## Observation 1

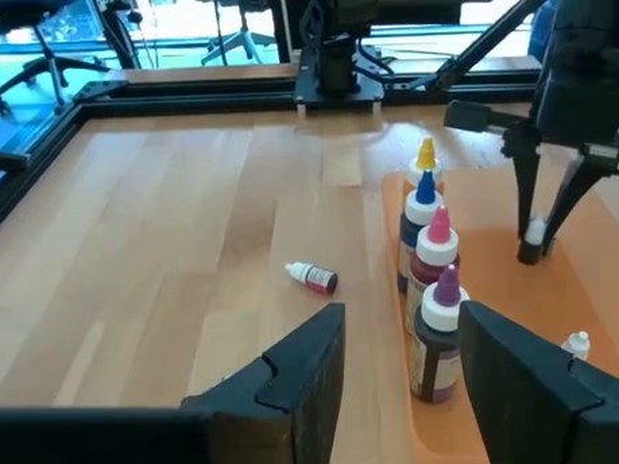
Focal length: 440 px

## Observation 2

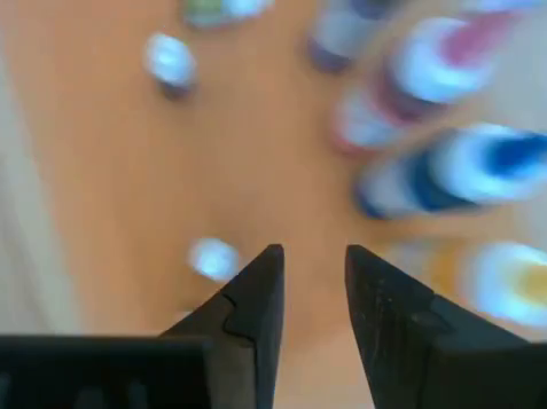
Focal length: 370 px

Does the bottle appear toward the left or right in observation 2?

Right

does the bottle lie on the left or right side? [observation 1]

Right

